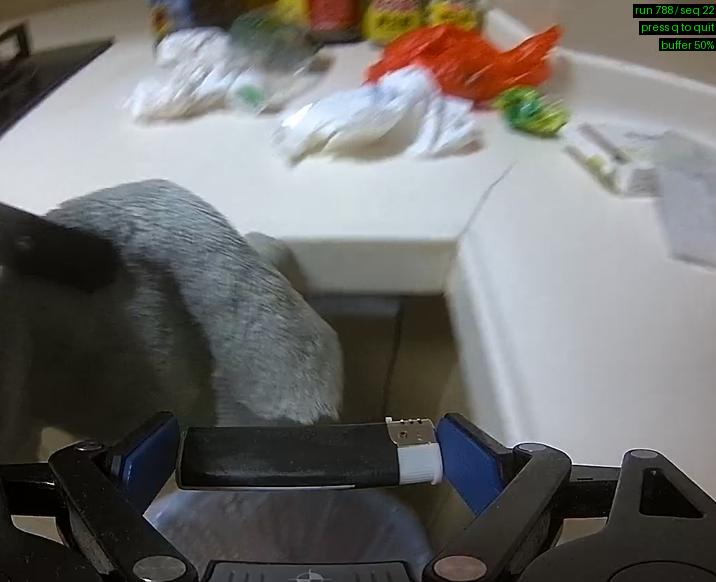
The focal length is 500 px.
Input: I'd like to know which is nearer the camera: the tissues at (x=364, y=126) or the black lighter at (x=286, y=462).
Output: the black lighter
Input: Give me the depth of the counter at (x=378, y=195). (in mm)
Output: roughly 296mm
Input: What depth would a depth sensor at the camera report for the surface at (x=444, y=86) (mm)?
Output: roughly 386mm
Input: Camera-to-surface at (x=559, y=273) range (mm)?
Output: roughly 252mm
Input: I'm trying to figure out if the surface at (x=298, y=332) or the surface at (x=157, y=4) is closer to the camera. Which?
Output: the surface at (x=298, y=332)
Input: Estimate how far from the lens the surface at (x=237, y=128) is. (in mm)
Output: roughly 362mm
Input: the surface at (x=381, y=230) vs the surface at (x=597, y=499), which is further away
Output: the surface at (x=381, y=230)
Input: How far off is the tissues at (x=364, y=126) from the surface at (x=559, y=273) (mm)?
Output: roughly 154mm
